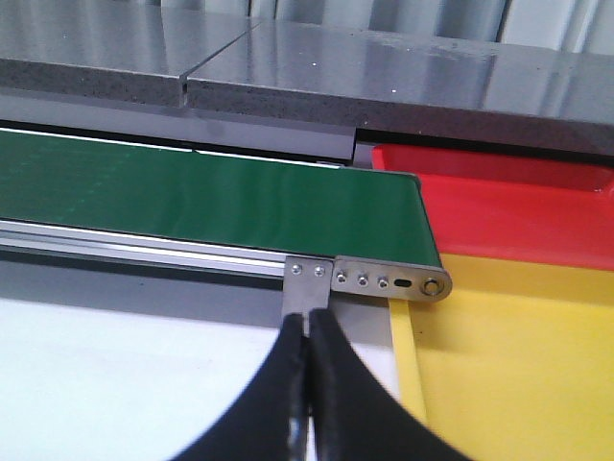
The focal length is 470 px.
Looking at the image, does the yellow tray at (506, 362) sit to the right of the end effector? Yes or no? Yes.
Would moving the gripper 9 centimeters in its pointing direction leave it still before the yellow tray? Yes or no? Yes.
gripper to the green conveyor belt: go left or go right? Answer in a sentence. Aligning the TCP with the green conveyor belt requires a shift to the left.
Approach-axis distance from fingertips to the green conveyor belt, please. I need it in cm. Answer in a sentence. The green conveyor belt lies ahead of the gripper tips, along the gripper axis, by 26.9 centimeters.
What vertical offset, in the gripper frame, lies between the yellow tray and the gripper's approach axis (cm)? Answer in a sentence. Seen from the wrist camera, the yellow tray sits off the gripper axis vertically, at 14.5 centimeters down.
